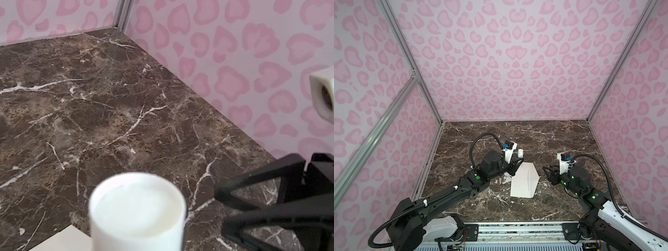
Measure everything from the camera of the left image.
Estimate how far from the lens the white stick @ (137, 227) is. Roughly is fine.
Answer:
0.06 m.
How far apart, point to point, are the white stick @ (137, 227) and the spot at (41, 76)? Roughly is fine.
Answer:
0.51 m.
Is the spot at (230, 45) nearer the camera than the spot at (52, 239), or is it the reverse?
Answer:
The spot at (52, 239).
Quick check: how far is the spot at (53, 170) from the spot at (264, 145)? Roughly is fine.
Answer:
0.53 m.
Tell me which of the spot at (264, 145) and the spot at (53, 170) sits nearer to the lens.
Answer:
The spot at (53, 170).
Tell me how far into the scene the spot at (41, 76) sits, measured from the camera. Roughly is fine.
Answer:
0.49 m.
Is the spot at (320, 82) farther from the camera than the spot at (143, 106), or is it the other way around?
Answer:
The spot at (143, 106).
